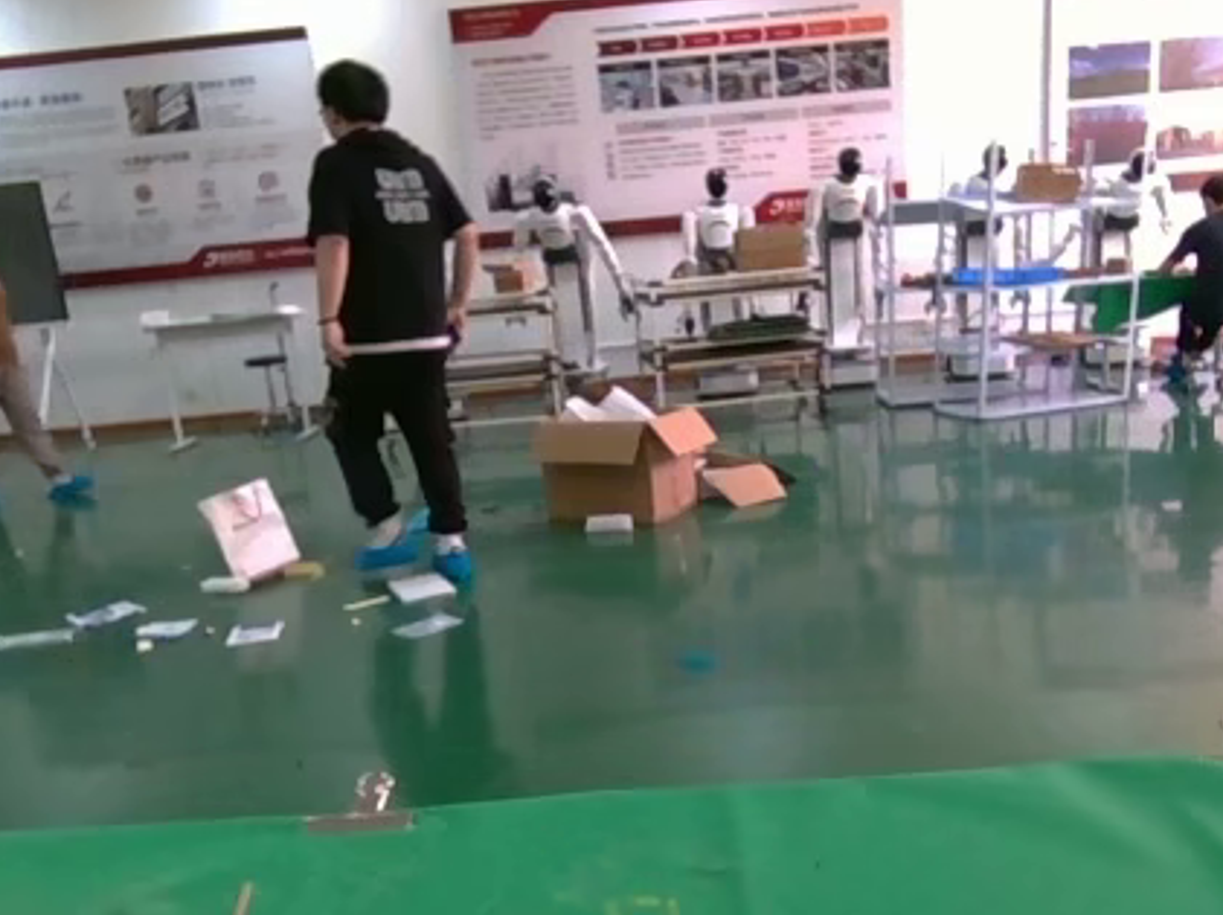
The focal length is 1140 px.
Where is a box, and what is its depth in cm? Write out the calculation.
Pixel: (617, 463)
Endpoints: (543, 476), (696, 465)
Apparent span = sqrt((696 - 543)**2 + (476 - 465)**2) = 153 px
Physical span ~ 60.7 cm
Depth = focal length * physical span / apparent span = 1140 * 60.7 / 153 = 452.3 cm
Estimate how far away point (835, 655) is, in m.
3.224
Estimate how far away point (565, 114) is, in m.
6.906
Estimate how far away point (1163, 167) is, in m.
6.804
